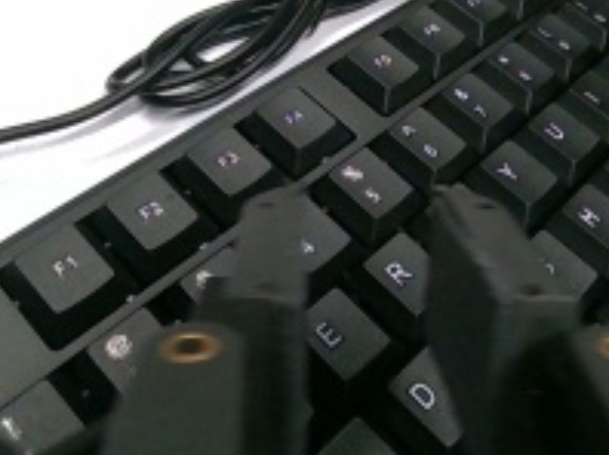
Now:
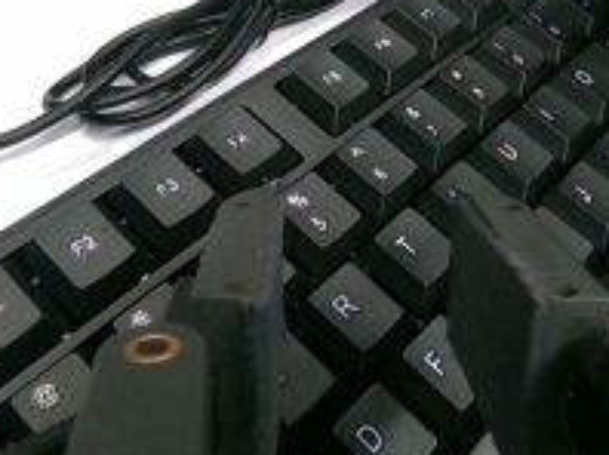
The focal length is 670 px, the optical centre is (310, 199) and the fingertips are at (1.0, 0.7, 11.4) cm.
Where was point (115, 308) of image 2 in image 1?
[180, 270]
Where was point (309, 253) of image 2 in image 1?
[362, 223]
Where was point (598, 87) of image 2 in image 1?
out of view
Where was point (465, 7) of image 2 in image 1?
out of view
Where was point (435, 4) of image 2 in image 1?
out of view
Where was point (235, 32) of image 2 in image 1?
[287, 21]
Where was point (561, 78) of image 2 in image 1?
[606, 63]
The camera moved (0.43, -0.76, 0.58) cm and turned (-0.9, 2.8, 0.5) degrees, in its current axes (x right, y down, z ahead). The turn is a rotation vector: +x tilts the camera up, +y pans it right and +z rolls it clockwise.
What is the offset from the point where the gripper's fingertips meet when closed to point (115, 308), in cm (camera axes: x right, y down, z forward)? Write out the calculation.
In image 1: (180, 270)
Lens distortion: small
Corrected for the turn = (180, 270) rotated by (0.9, -2.8, -0.5) degrees = (146, 261)
Shift in y = 261 - 308 = -47 px
Pixels from centre = 261 - 199 = 62 px
Depth = (focal length × move down - pixels from centre × move ahead) / shift = (670 × (-0.76) - 62 × 0.58) / (-47) = (-509.2 - 35.96) / (-47) = -545.16 / (-47) = 11.6 cm
Right of the camera = (x - centre x) × depth / focal length = (115 - 310) × 11.6 / 670 = -3.4 cm
Down from the camera = (y - centre y) × depth / focal length = (308 - 199) × 11.6 / 670 = 1.9 cm
From the fingertips = (right, down, depth) - fingertips = (-3.4, 1.9, 11.6) - (1.0, 0.7, 11.4) = (-4.4, 1.2, 0.2) cm
Is that point where the fingertips would close? maybe
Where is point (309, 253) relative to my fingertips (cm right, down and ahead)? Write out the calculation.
In image 1: (362, 223)
Lens distortion: small
Corrected for the turn = (362, 223) rotated by (0.9, -2.8, -0.5) degrees = (329, 212)
Shift in y = 212 - 253 = -41 px
Pixels from centre = 212 - 199 = 13 px
Depth = (focal length × move down - pixels from centre × move ahead) / shift = (670 × (-0.76) - 13 × 0.58) / (-41) = (-509.2 - 7.54) / (-41) = -516.74 / (-41) = 12.6 cm
Right of the camera = (x - centre x) × depth / focal length = (309 - 310) × 12.6 / 670 = 0.0 cm
Down from the camera = (y - centre y) × depth / focal length = (253 - 199) × 12.6 / 670 = 1.0 cm
From the fingertips = (right, down, depth) - fingertips = (0.0, 1.0, 12.6) - (1.0, 0.7, 11.4) = (-1.0, 0.3, 1.2) cm
Is that point where the fingertips would close? maybe
